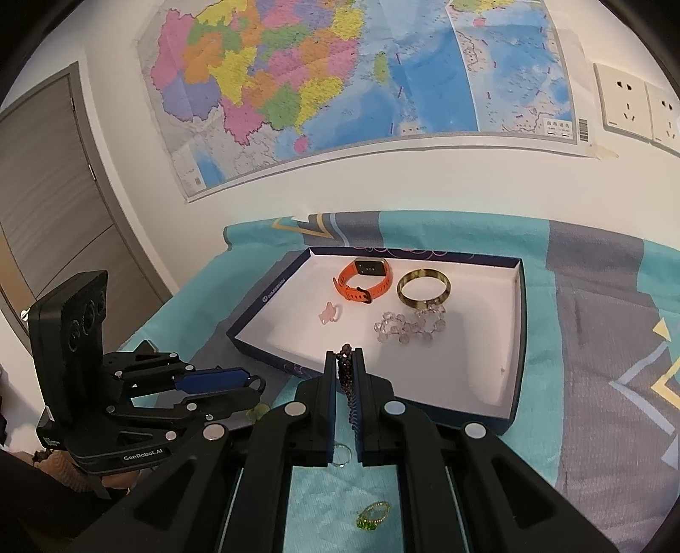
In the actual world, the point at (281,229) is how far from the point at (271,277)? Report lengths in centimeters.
14.4 cm or so.
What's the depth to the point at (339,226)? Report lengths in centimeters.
It's roughly 43.1 cm from the lens.
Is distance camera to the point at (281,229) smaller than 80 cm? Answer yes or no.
Yes.
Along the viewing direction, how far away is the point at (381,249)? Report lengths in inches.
Around 13.0 in.
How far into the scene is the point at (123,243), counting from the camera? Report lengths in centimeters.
I'd estimate 101.7 cm.
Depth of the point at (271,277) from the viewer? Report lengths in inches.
Close to 16.2 in.
